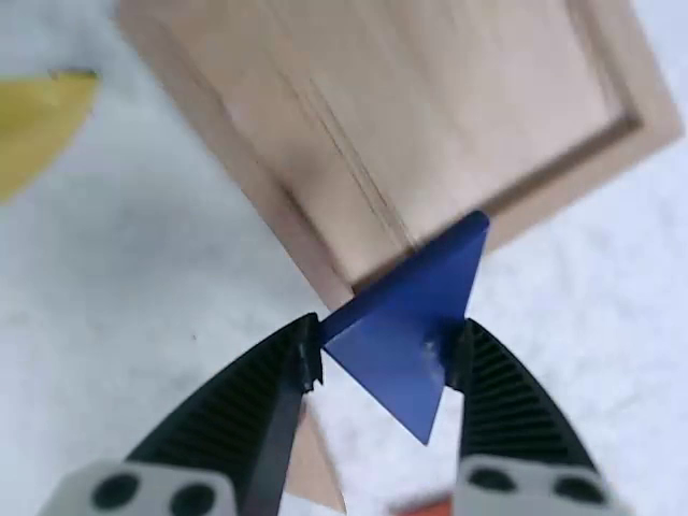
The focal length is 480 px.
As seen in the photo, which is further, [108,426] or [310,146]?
[108,426]

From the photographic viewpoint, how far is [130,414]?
187 millimetres

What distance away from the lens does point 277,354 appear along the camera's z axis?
110 millimetres

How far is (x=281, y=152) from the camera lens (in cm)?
14.6

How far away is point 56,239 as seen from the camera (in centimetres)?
15.9

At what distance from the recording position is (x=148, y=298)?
0.169 metres

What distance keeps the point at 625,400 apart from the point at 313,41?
169 mm

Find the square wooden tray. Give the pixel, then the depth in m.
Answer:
(430, 97), 0.143 m

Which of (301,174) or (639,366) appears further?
(639,366)

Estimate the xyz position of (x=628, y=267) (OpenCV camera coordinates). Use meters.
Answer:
(0.093, 0.003, 0.167)

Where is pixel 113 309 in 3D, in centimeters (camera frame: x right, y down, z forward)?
(-8.5, 1.8, 17.1)

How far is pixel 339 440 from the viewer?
0.191 meters

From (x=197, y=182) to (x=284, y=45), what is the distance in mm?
50

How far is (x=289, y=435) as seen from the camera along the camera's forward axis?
104mm

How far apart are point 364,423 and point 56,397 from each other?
0.117 metres

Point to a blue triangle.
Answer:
[414, 316]

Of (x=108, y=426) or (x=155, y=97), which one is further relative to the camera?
(x=108, y=426)

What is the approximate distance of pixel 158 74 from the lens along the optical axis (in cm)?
13.6

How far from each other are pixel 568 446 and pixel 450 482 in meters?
0.129
